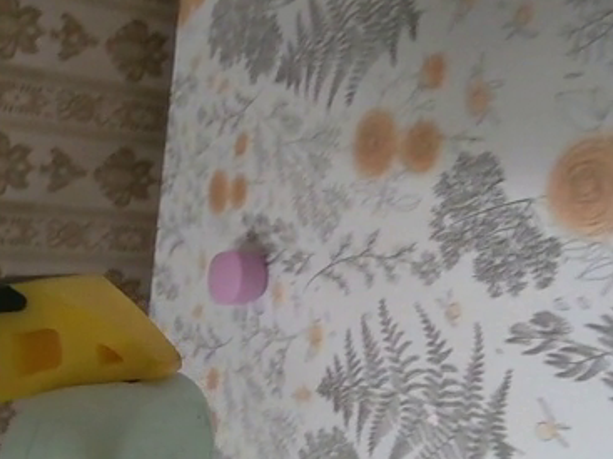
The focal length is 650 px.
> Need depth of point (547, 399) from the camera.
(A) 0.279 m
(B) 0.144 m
(A) 0.279 m
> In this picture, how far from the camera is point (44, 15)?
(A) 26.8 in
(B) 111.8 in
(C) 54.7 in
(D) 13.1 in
(A) 26.8 in
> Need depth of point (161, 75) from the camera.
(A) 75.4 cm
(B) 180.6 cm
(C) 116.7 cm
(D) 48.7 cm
(A) 75.4 cm
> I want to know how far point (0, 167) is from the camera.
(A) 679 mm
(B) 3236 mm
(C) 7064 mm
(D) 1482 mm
(A) 679 mm
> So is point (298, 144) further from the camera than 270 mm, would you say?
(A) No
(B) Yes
(B) Yes
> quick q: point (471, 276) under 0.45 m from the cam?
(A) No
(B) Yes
(B) Yes
